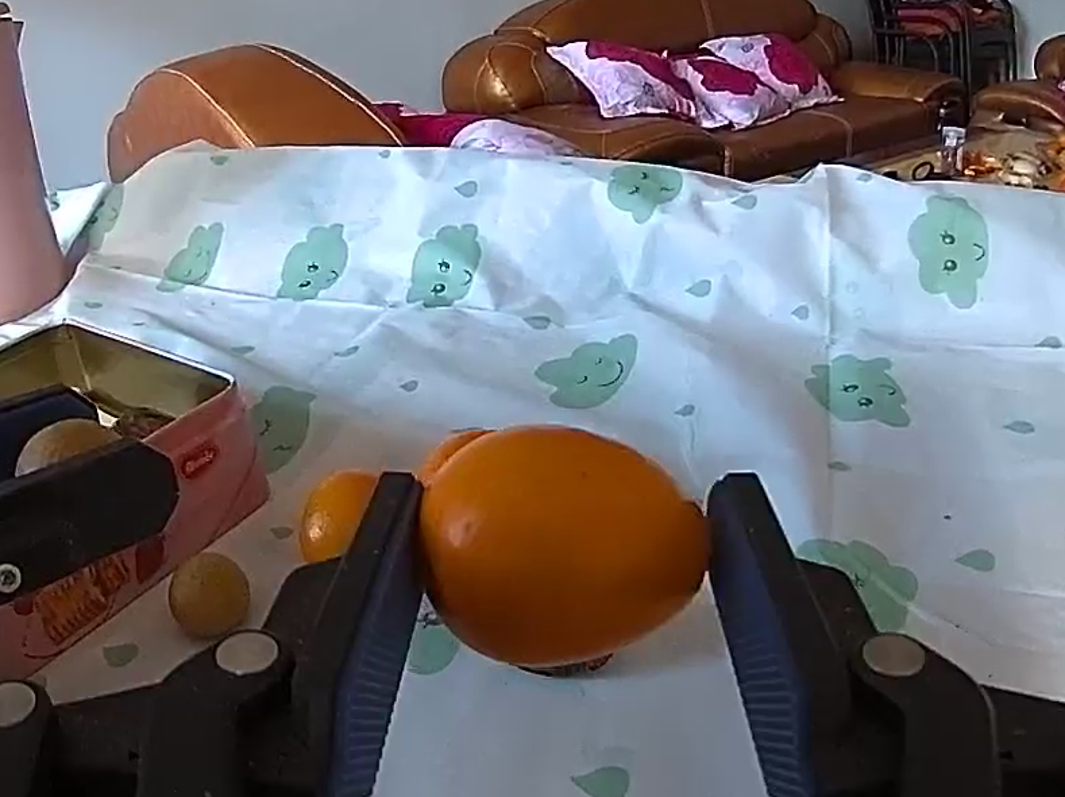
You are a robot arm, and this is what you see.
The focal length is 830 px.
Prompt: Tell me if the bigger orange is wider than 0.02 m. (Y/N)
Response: Y.

